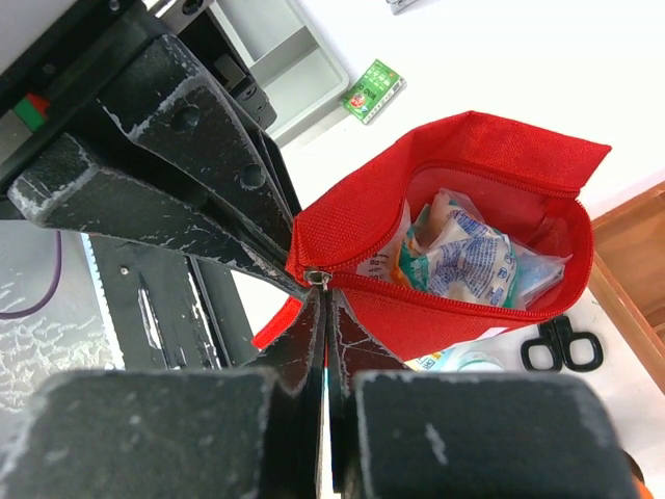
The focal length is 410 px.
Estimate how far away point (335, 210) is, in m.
0.143
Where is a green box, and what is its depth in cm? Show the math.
Pixel: (374, 90)
Opposite edges: (353, 115), (392, 69)
Apparent size = √((392 - 353)² + (115 - 69)²) = 60 px
Actual size ≈ 5.9 cm
Distance from the camera = focal length · actual size / apparent size = 410 · 5.9 / 60 = 40.3 cm
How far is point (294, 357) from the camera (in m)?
0.085
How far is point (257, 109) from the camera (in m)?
0.155
